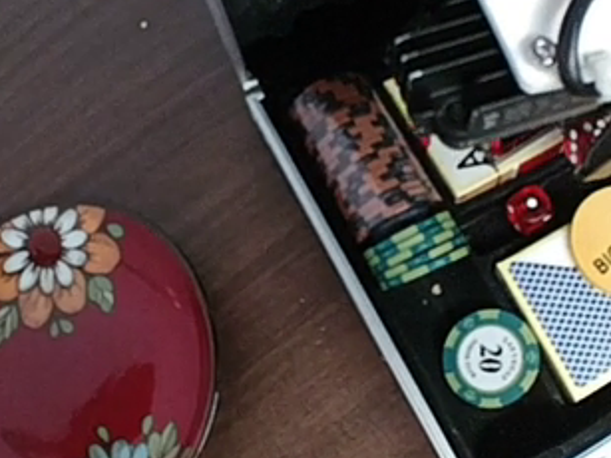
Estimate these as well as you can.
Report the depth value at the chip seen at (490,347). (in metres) 0.257 metres
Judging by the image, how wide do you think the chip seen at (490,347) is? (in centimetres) 3.9 centimetres
